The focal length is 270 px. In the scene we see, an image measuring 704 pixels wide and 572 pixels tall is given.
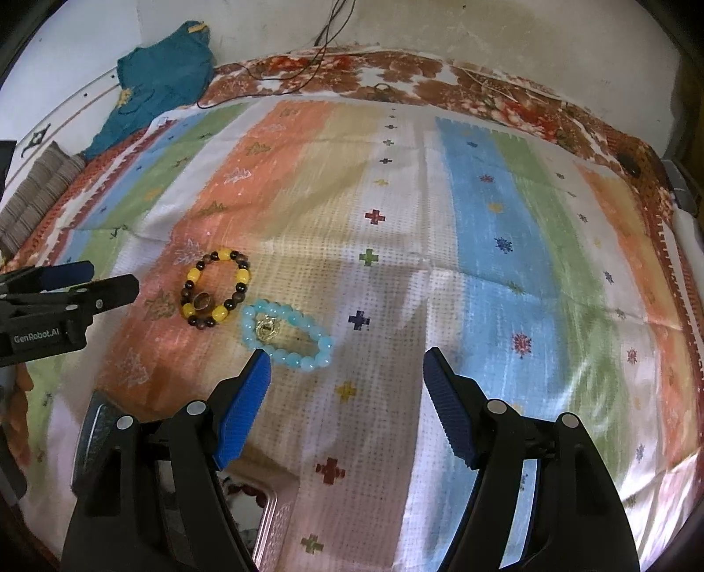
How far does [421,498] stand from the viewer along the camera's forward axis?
0.130 metres

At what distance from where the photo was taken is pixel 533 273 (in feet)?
0.766

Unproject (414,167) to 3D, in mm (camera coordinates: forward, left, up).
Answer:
(320, -82, 155)

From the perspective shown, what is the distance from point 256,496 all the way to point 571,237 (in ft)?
1.436

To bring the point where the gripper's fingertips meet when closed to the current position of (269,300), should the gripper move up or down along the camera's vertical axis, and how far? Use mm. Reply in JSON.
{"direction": "up", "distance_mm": 26}

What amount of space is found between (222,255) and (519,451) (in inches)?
10.59

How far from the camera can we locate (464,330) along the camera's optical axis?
0.199m

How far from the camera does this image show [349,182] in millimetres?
298

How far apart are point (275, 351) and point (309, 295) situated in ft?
0.180

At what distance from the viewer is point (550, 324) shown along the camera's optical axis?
0.660ft

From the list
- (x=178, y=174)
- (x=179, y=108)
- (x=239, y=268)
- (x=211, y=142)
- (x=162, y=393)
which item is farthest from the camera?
(x=179, y=108)

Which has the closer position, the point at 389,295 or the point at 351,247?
the point at 389,295

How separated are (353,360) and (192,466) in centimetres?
15.1

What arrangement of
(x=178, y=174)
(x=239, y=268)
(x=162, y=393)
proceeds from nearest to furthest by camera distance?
(x=162, y=393), (x=239, y=268), (x=178, y=174)

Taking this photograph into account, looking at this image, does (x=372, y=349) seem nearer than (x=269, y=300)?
Yes

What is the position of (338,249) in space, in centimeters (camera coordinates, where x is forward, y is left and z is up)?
(24.2, 1.2, 3.4)

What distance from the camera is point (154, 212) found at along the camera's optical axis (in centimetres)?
28.0

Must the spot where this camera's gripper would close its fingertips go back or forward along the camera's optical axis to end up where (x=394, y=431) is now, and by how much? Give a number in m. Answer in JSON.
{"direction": "forward", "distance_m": 0.031}

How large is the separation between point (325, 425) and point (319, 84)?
2.228 feet

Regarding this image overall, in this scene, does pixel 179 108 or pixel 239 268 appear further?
pixel 179 108

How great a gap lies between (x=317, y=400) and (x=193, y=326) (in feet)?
0.416

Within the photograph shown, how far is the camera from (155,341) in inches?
7.65

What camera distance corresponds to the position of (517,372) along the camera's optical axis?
181mm

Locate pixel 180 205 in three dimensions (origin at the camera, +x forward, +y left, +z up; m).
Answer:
(0.287, 0.220, 0.106)

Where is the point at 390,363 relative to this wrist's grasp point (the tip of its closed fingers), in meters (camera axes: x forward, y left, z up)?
(0.060, -0.027, -0.018)

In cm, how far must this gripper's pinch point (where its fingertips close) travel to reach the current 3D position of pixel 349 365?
6.4

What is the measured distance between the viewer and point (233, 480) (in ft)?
0.442
